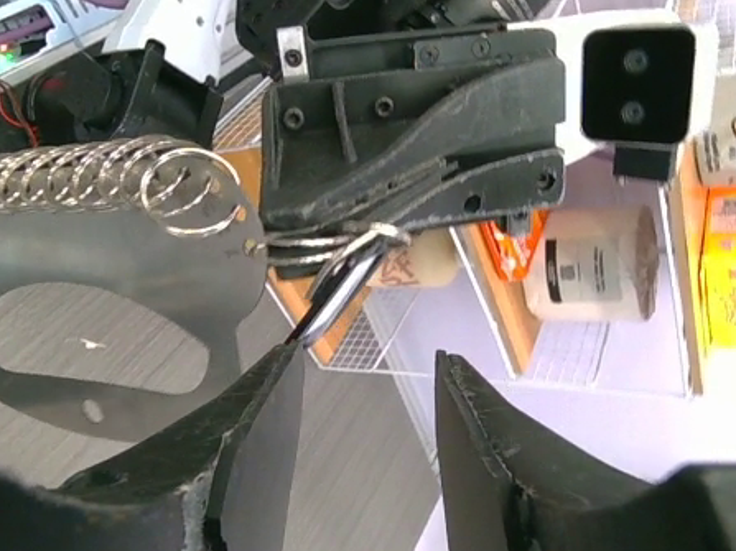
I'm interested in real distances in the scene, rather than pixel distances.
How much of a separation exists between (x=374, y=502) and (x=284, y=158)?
76.6 centimetres

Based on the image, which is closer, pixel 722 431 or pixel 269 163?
pixel 269 163

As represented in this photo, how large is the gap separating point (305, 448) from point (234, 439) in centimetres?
68.8

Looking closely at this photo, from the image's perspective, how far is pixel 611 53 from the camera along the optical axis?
0.23 m

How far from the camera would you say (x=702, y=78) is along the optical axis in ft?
0.73

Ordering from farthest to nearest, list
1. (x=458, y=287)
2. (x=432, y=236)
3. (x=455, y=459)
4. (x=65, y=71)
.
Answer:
(x=458, y=287) → (x=432, y=236) → (x=65, y=71) → (x=455, y=459)

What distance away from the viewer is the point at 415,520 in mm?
966

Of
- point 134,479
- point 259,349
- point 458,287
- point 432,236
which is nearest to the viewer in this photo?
point 134,479

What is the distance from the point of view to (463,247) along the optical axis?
542 millimetres

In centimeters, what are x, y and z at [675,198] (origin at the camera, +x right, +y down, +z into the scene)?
(20.5, -5.1, 42.5)

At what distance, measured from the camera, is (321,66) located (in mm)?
227

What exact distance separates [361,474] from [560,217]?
43.8 cm

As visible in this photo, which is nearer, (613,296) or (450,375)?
(450,375)

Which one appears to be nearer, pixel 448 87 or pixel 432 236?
pixel 448 87

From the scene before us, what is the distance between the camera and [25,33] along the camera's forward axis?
0.48 meters

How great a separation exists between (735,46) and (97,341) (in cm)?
50.7

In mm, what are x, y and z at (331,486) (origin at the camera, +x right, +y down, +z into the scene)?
(-44, 261, 792)

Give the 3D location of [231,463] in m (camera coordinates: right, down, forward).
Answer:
(-0.017, 0.024, 0.081)

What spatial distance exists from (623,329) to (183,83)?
47.9 centimetres

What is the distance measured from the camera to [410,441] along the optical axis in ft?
3.13

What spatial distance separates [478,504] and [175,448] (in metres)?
0.04

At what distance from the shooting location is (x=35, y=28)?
48.5 centimetres

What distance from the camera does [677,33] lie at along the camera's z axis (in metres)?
0.22
